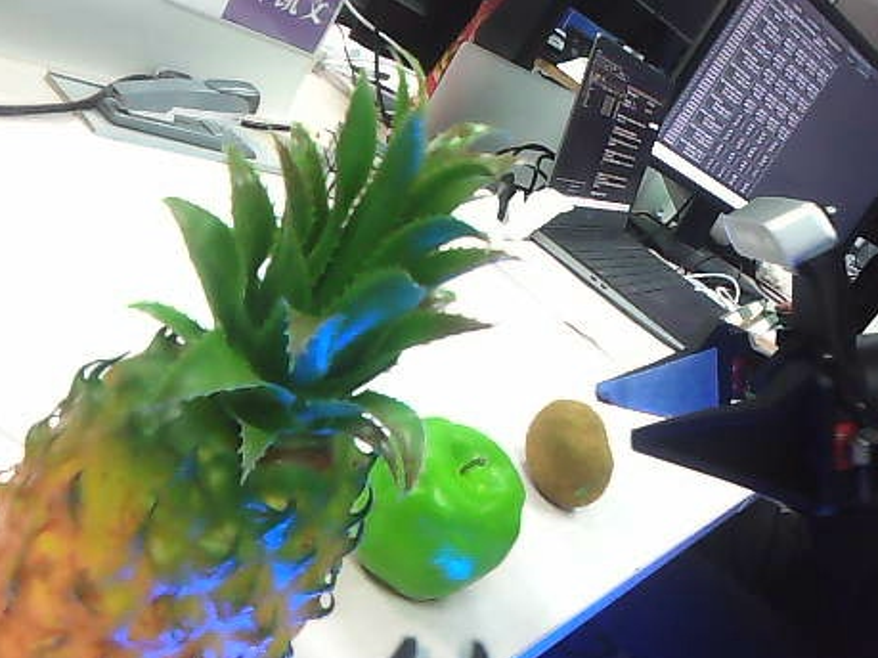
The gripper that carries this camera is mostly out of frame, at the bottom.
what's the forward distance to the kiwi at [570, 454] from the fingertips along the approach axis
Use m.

0.361 meters

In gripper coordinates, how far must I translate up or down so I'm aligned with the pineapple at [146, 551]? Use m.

0.077 meters down

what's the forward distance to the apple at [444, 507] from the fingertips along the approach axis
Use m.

0.226 meters

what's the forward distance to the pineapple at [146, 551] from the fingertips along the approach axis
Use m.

0.092 meters

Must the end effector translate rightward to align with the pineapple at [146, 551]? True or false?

false

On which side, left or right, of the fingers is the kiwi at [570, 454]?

right

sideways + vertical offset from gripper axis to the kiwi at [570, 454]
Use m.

0.033 meters right; 0.261 meters down

